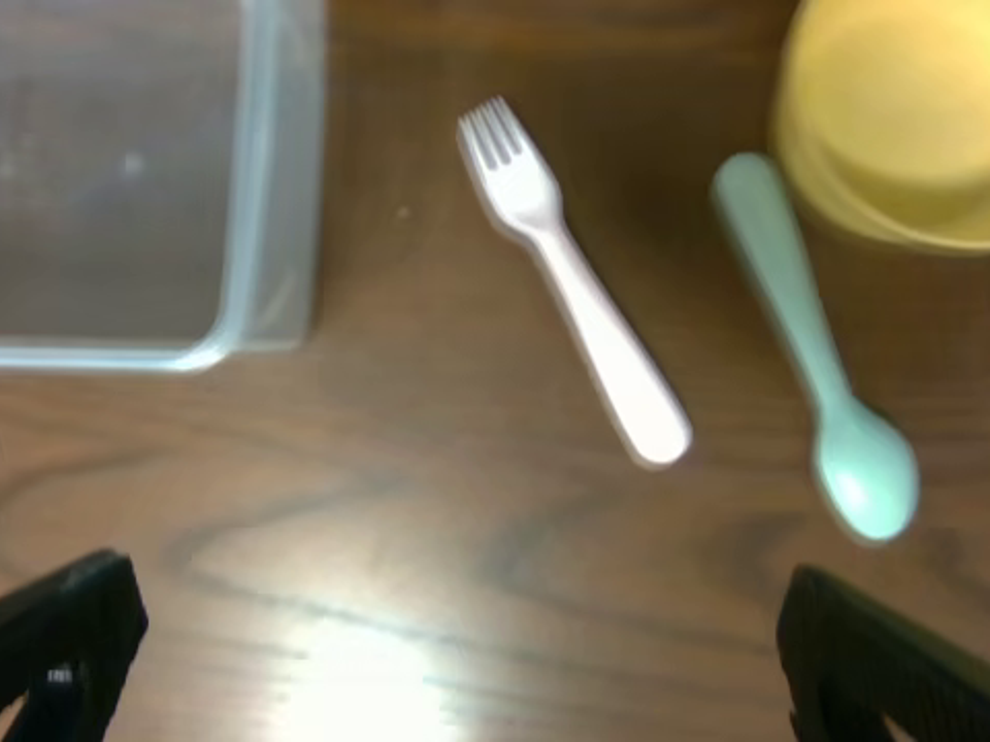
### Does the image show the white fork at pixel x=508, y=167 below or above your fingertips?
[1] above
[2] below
[1] above

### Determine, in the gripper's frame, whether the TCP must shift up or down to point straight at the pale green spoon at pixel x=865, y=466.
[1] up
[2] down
[2] down

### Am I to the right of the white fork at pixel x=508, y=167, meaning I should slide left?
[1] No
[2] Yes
[1] No

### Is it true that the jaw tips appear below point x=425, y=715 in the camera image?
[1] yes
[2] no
[2] no

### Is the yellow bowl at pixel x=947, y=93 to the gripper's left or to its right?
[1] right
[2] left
[1] right

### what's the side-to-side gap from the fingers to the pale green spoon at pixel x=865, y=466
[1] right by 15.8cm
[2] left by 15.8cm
[1] right by 15.8cm

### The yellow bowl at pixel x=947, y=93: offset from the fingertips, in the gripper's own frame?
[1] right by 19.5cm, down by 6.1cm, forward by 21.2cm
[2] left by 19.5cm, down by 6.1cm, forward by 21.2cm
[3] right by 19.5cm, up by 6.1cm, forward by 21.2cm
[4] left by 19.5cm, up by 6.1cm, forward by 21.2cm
[3] right by 19.5cm, up by 6.1cm, forward by 21.2cm

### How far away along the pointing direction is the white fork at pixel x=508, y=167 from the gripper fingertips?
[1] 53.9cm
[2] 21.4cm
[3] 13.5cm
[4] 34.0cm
[2] 21.4cm

